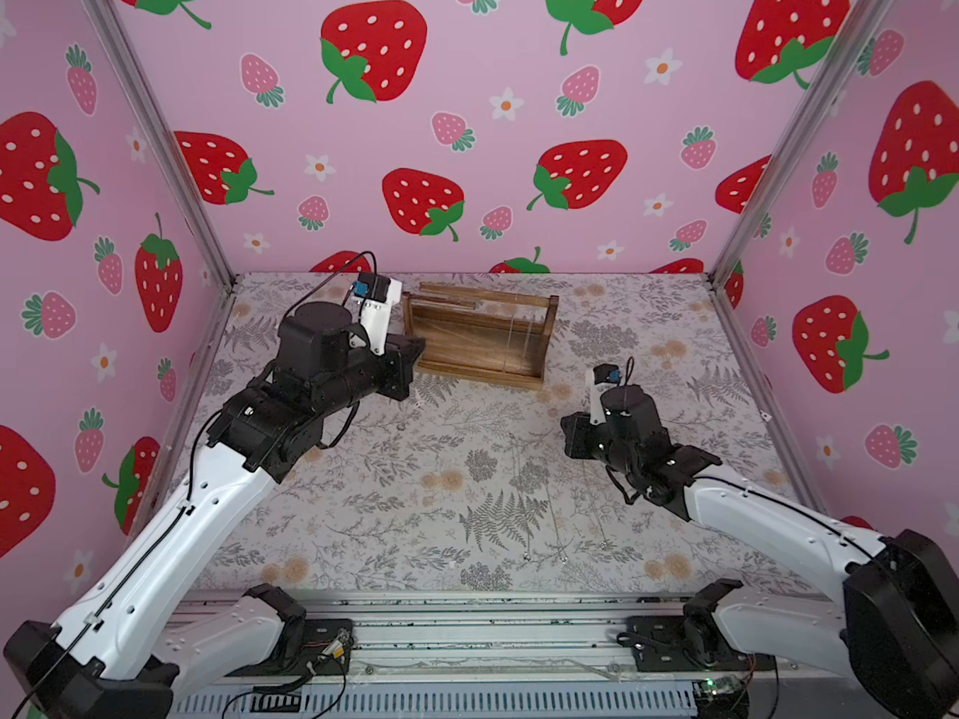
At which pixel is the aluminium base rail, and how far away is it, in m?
(420, 657), 0.753 m
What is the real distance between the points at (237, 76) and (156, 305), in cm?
44.7
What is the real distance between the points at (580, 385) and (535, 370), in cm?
9.9
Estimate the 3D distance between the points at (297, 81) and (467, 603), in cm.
93.4
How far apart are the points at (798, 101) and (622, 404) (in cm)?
71.7
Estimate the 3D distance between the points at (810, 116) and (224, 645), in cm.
121.0
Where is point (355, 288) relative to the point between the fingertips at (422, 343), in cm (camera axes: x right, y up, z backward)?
-7.0, 6.5, 11.9
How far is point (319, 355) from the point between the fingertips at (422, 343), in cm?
21.4
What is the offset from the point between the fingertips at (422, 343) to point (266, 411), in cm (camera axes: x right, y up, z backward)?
-13.7, -5.7, 21.2
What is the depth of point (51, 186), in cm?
72.5
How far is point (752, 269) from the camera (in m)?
1.188
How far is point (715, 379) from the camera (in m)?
1.064
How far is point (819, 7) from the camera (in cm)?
83.4
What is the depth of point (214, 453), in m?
0.465
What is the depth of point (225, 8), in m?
0.833
